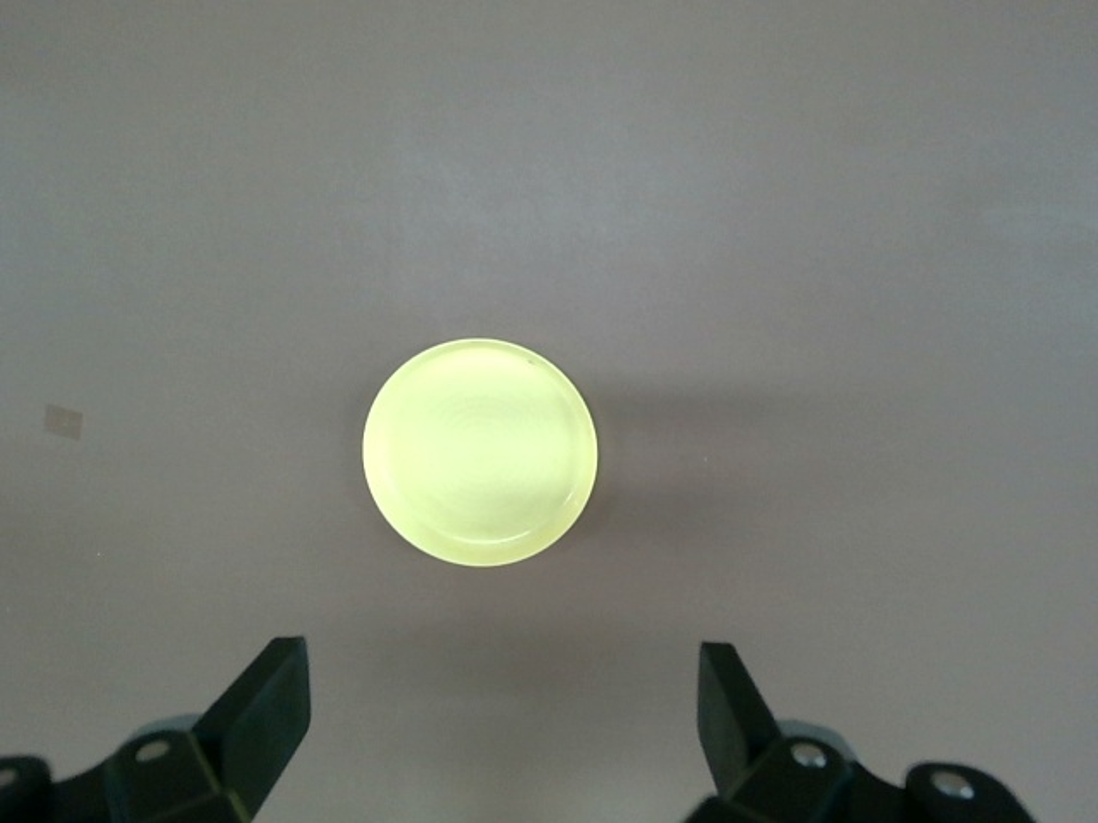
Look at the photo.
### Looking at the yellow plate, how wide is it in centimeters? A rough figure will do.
19 centimetres

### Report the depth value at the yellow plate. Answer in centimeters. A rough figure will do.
54 centimetres

